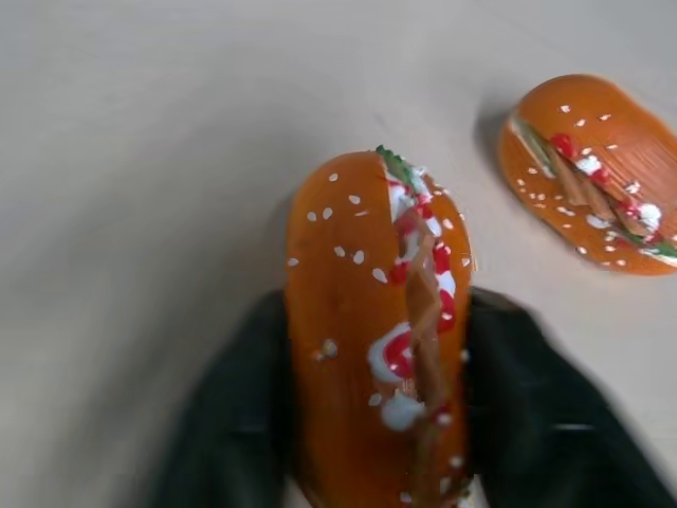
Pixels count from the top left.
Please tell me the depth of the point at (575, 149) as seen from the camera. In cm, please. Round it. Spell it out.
Thirteen centimetres
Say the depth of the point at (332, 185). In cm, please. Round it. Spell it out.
Eight centimetres
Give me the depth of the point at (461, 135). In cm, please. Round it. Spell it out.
Sixteen centimetres
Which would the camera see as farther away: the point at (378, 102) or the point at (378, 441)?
The point at (378, 102)
